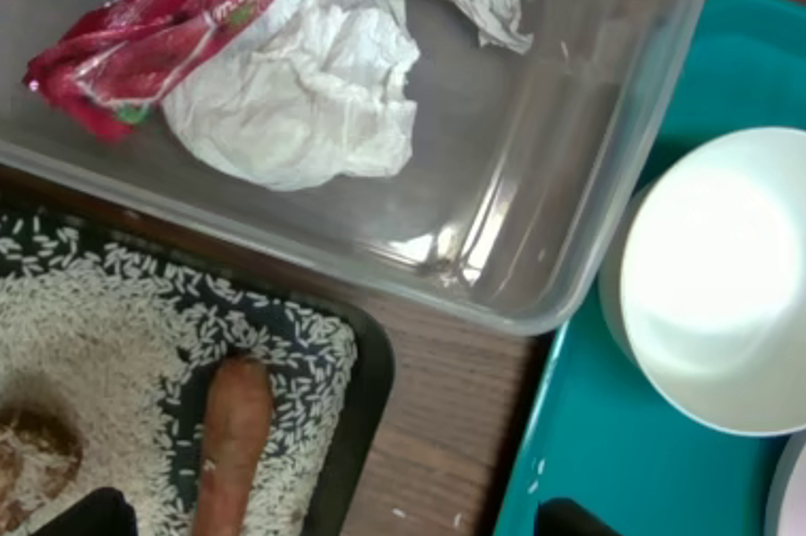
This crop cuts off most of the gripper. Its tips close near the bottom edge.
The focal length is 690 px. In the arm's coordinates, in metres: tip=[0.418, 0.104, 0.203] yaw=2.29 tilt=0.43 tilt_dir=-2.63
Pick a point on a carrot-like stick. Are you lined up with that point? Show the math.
Carrot-like stick: pixel (241, 392)
Going straight down, the gripper lands at: (288, 342)
Offset right in the image: about -0.019 m
Offset up in the image: about -0.017 m
Image right, in the arm's axes = (cos(yaw), sin(yaw)) = (cos(2.29), sin(2.29)) = (-0.659, 0.752)
Image up, in the arm's axes = (-sin(yaw), cos(yaw)) = (-0.752, -0.659)
Move = offset right * image right + offset up * image up = -0.019 * (-0.659, 0.752) + (-0.017) * (-0.752, -0.659) = (0.025, -0.003) m
New position = tip + move = (0.418, 0.104) + (0.025, -0.003) = (0.443, 0.101) m
Distance to move = sqrt(0.025^2 + (-0.003)^2) = 0.025 m
Lined up (within 0.02 m)? 0.025 >= 0.02, so no
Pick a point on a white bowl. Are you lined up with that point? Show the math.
White bowl: pixel (762, 269)
Going straight down, the gripper lands at: (288, 342)
Offset right in the image: about 0.214 m
Offset up in the image: about 0.033 m
Image right, in the arm's axes = (cos(yaw), sin(yaw)) = (cos(2.29), sin(2.29)) = (-0.659, 0.752)
Image up, in the arm's axes = (-sin(yaw), cos(yaw)) = (-0.752, -0.659)
Move = offset right * image right + offset up * image up = 0.214 * (-0.659, 0.752) + 0.033 * (-0.752, -0.659) = (-0.166, 0.139) m
New position = tip + move = (0.418, 0.104) + (-0.166, 0.139) = (0.252, 0.243) m
Distance to move = sqrt((-0.166)^2 + 0.139^2) = 0.217 m
Lined up (within 0.02 m)? 0.217 >= 0.02, so no
